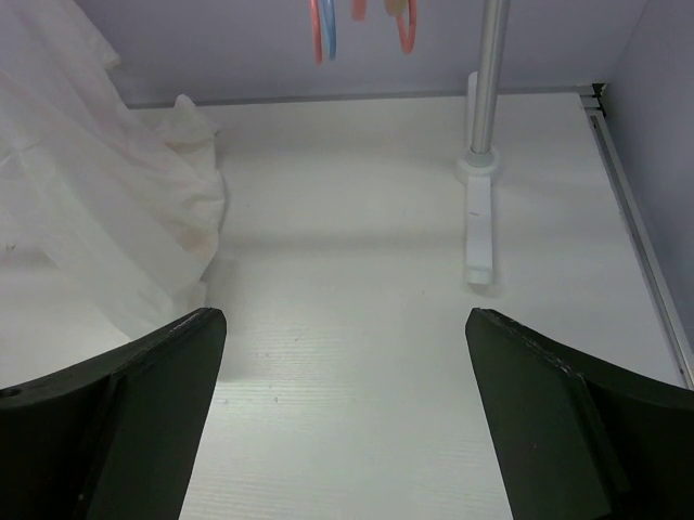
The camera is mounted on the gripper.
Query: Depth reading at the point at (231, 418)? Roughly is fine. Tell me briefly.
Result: 44 centimetres.
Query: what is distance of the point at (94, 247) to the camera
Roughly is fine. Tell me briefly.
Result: 36 centimetres from the camera.
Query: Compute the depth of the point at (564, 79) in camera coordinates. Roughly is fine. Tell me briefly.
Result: 67 centimetres, roughly.
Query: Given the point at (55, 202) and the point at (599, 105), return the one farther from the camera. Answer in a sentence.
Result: The point at (599, 105) is more distant.
